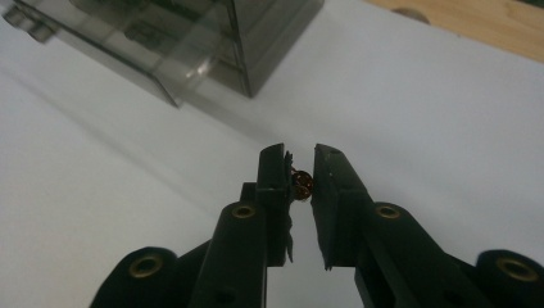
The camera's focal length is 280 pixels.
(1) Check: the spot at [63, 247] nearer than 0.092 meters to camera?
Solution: No.
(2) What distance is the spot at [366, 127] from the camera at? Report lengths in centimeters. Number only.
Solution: 23.1
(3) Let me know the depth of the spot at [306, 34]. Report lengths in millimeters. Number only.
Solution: 272
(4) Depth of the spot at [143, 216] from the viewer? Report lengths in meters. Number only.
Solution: 0.213
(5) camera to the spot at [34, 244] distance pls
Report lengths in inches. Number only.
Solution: 8.3
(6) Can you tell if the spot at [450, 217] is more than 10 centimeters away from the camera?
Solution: Yes.
